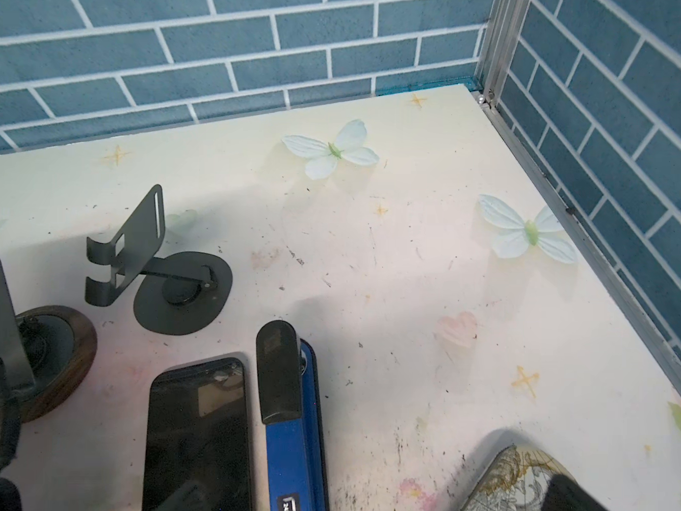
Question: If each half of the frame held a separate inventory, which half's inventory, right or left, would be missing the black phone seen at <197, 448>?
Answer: Right.

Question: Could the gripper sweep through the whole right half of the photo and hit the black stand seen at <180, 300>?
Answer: No.

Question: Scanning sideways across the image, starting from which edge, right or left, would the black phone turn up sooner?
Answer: Left.

